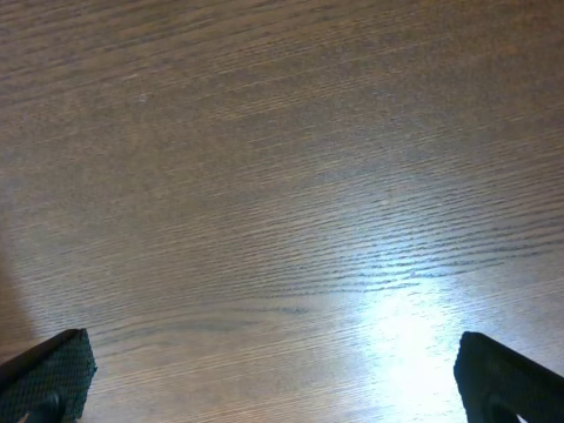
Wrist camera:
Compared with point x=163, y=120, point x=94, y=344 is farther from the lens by 47 millimeters.
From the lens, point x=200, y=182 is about 223 millimeters away.
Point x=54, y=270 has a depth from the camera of 235 millimeters.
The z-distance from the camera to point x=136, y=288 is 244 millimeters.
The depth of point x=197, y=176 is 222 millimeters.
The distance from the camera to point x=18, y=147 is 207 millimeters.
